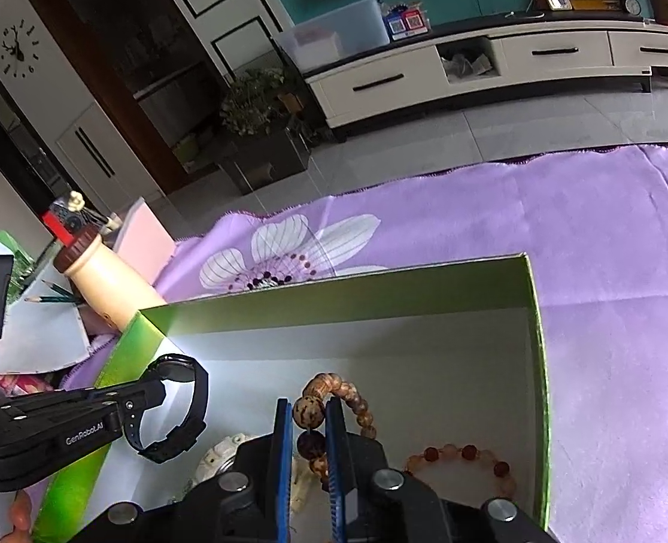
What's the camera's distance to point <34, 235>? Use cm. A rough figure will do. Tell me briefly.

The camera is separated from point <34, 235> by 277 centimeters.

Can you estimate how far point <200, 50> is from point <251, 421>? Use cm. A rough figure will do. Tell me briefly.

The distance from point <251, 421> to point <200, 50> is 221 centimeters.

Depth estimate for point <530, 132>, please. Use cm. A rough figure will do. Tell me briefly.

The estimated depth of point <530, 132> from the camera is 122 centimeters.

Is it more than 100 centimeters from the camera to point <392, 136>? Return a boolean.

true

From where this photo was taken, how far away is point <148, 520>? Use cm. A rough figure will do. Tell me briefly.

Relative to the camera, point <148, 520> sits at a depth of 6 centimeters.

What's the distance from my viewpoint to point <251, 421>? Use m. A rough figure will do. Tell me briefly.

Measured from the camera, point <251, 421> is 0.23 meters away.

